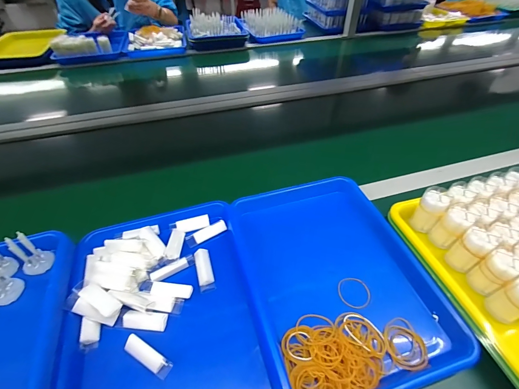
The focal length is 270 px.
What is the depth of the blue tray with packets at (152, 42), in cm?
114.4
